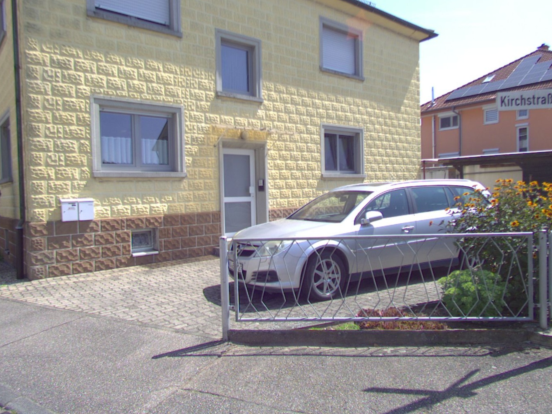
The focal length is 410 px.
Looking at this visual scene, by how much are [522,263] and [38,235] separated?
22.8 feet

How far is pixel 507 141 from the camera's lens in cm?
2713

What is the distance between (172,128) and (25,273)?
3.86 metres

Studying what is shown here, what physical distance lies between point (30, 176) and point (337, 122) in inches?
314

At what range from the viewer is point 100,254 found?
24.1ft

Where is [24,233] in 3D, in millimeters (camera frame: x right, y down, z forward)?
(-4298, 446, 6777)

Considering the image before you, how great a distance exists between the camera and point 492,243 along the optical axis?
4.72m

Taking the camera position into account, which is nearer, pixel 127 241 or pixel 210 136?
pixel 127 241

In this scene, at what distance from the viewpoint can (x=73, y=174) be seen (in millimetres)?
7072

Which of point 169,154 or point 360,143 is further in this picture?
point 360,143

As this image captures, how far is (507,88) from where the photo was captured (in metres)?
3.49

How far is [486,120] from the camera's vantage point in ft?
92.5

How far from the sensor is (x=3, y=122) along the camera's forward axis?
8.84m

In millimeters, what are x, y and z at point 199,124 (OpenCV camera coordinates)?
(-1652, -1731, 8758)

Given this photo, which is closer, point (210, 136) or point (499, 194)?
point (499, 194)

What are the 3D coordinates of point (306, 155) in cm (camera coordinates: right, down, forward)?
(80, -132, 1095)

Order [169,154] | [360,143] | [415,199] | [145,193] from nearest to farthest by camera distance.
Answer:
[415,199]
[145,193]
[169,154]
[360,143]

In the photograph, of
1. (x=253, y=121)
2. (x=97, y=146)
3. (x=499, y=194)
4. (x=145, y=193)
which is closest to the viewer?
(x=499, y=194)

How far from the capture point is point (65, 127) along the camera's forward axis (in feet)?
23.0

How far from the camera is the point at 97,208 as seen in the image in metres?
7.37

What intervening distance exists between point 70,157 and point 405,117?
1078 cm

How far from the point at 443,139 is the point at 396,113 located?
1855cm

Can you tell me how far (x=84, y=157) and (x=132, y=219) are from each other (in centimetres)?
142
